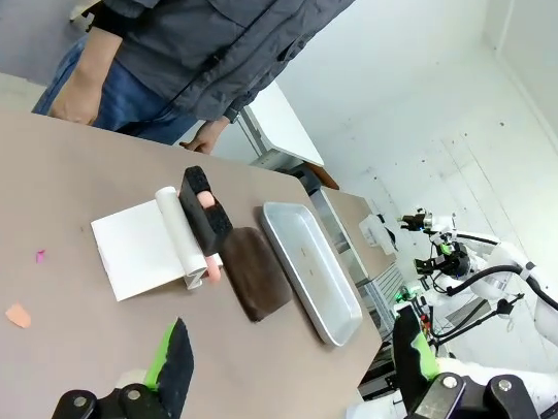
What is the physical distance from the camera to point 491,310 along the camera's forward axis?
7.466 ft

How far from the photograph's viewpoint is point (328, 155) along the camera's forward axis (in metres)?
3.99

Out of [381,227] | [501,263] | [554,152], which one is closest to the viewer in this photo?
[501,263]

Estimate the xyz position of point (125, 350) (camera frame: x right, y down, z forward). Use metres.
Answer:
(-0.163, 0.152, 0.360)

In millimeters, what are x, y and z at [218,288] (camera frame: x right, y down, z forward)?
(-93, 121, 561)

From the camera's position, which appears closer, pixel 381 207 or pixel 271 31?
pixel 271 31

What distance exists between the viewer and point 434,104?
3473mm

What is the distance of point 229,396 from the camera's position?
0.45m

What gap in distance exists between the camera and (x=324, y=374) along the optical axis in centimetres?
68.3

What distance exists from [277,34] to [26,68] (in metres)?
1.39

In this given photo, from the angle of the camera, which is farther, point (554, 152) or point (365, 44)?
point (554, 152)

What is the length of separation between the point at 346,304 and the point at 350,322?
70 mm

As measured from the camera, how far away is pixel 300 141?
155.9 cm

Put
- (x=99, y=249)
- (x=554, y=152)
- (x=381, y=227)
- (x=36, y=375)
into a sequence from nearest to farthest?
(x=36, y=375) < (x=99, y=249) < (x=381, y=227) < (x=554, y=152)

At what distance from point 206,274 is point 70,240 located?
0.615ft

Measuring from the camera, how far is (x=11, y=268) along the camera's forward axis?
291 mm

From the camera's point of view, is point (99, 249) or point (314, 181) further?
point (314, 181)

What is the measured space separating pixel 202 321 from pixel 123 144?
29.3 cm

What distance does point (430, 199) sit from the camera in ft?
11.58

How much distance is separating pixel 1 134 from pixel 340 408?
0.73 meters

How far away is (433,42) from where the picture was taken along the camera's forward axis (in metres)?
2.92

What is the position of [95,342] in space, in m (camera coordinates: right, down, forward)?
(-0.185, 0.136, 0.334)

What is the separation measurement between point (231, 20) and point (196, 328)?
20.04 inches
